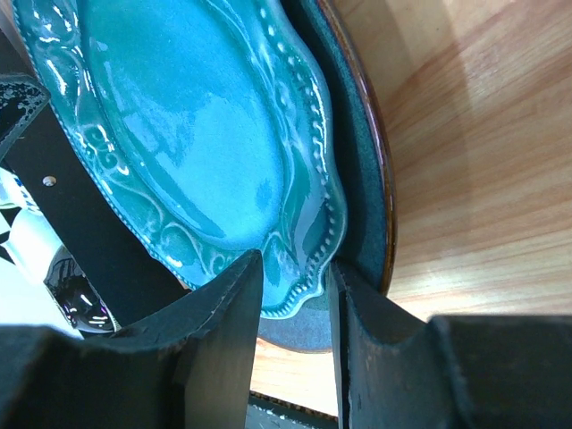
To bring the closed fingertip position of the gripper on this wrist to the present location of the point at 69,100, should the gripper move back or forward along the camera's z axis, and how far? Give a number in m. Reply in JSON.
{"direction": "forward", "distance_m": 0.074}

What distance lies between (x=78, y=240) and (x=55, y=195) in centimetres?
3.8

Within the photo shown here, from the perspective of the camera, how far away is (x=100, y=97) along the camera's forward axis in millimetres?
220

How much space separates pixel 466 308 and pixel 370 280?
0.143 ft

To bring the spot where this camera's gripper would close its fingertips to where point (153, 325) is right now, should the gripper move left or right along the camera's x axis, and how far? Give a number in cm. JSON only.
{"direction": "left", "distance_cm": 3.0}

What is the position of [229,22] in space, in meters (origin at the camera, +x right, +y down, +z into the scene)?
(-0.018, -0.062, 0.125)

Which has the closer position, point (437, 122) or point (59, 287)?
point (437, 122)

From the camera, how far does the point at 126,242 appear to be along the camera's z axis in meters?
0.289

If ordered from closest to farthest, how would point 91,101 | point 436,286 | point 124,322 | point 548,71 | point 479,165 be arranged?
1. point 548,71
2. point 479,165
3. point 436,286
4. point 91,101
5. point 124,322

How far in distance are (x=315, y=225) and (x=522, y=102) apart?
6.9 centimetres

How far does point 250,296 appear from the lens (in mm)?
124

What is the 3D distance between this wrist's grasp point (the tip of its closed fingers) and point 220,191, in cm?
6.0

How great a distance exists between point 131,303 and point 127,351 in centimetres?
25.1

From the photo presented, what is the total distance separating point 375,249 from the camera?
0.388 ft

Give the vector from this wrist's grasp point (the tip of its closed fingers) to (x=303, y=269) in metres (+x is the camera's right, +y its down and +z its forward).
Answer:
(0.003, 0.004, -0.005)

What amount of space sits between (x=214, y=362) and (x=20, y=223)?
0.441 m

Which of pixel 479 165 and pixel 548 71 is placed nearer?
pixel 548 71

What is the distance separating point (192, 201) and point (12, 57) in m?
0.232

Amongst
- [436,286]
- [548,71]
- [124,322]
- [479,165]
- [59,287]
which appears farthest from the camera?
[59,287]

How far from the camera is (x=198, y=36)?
0.142m

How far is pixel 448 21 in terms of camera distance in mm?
98

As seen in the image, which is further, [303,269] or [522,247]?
[303,269]

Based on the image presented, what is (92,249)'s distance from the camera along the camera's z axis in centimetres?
27.8

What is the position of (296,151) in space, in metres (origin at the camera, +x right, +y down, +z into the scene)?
(0.003, -0.020, 0.119)

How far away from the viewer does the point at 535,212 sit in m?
0.104

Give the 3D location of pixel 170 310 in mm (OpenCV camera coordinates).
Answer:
(-26, 22, 90)

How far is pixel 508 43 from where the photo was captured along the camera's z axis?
0.091m
